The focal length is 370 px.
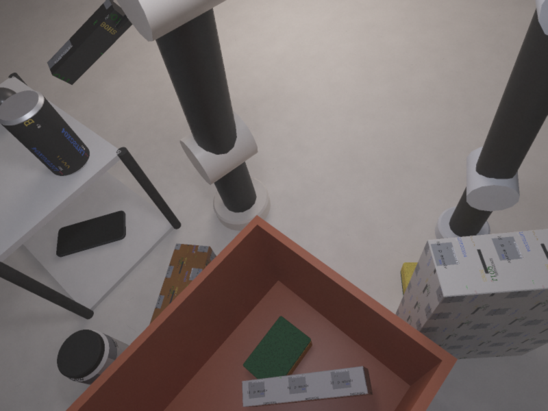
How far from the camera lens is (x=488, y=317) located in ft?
1.284

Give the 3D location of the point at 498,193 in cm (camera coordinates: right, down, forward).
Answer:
(31.6, -1.7, 52.5)

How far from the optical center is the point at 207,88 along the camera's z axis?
0.461 meters

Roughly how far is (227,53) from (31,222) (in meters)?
0.775

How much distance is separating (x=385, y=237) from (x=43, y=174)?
0.612m

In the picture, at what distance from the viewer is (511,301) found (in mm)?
348

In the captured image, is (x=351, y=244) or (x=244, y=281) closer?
(x=244, y=281)

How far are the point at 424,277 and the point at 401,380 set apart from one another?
28.9 centimetres

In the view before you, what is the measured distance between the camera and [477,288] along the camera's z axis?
1.078ft

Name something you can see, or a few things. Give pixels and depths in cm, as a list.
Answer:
- jar (88, 355): 56.8 cm
- sponge (278, 351): 59.9 cm
- box (307, 387): 50.9 cm
- can (44, 132): 51.8 cm

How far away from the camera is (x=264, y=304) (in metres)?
0.685

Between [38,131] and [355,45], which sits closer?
[38,131]

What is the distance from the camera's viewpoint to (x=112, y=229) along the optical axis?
0.807 m

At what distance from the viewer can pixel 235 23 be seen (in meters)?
1.193

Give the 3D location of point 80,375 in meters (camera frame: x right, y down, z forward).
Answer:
(-0.288, 0.253, 0.554)

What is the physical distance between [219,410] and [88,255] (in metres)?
0.424

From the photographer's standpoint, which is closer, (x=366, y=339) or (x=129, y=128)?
(x=366, y=339)

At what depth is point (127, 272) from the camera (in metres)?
0.758
